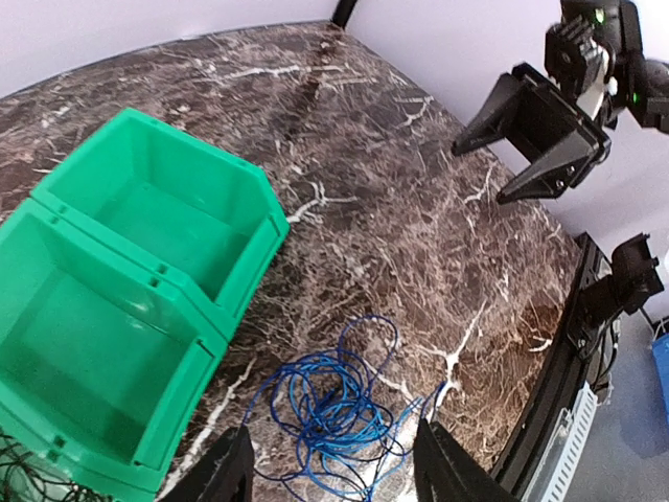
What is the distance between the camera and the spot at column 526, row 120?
approximately 24.8 centimetres
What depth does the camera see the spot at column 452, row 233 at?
approximately 43.5 centimetres
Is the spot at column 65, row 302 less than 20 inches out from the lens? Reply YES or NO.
YES
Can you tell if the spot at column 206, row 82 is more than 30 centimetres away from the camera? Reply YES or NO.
YES
